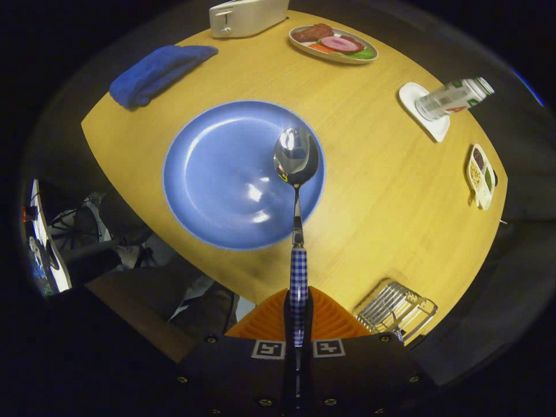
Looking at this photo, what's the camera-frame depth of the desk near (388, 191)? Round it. 26 cm.
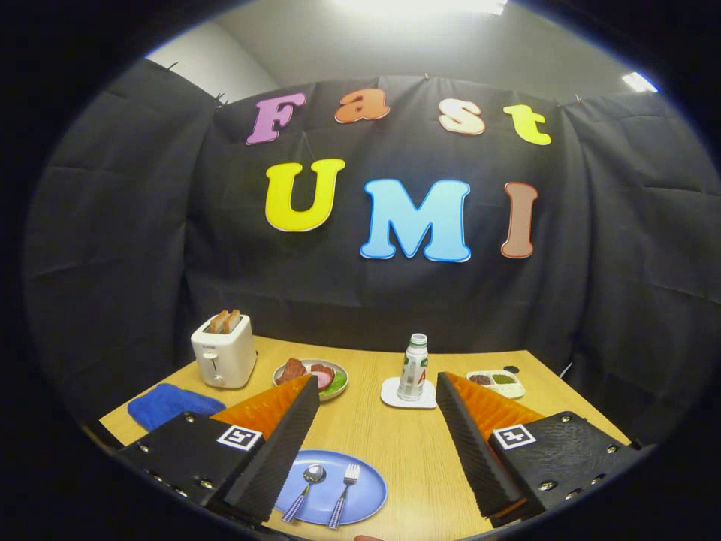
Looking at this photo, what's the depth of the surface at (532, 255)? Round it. 70 cm.
